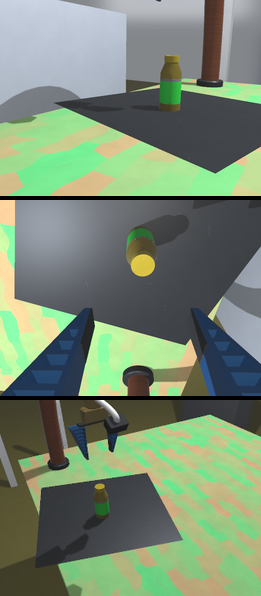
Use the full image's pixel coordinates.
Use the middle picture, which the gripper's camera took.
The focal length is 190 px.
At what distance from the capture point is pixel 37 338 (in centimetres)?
47.1

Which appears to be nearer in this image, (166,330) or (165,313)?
(165,313)

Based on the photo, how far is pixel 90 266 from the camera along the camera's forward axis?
35.6 centimetres

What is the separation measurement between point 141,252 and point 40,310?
30.0 centimetres

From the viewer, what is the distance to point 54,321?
0.437 m

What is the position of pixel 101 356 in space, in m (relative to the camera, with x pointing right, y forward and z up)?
(-0.078, 0.505, -0.158)

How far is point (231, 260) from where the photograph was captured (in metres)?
0.346

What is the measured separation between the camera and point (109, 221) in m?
0.309

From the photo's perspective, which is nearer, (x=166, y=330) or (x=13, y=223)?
(x=13, y=223)

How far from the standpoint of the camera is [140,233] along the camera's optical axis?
0.272 m

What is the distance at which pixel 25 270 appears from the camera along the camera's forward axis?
0.363 m

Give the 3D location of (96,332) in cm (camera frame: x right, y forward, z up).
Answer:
(-8.3, 45.5, -8.5)

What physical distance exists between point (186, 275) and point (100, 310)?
0.645 feet

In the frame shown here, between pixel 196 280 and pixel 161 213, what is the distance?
148 mm

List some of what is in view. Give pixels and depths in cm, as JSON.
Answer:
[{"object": "bottle", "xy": [141, 251], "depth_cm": 23.2}]

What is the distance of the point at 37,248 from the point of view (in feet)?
1.105

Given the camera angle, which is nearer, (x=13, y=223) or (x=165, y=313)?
(x=13, y=223)

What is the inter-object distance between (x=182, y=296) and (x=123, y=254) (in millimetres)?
153
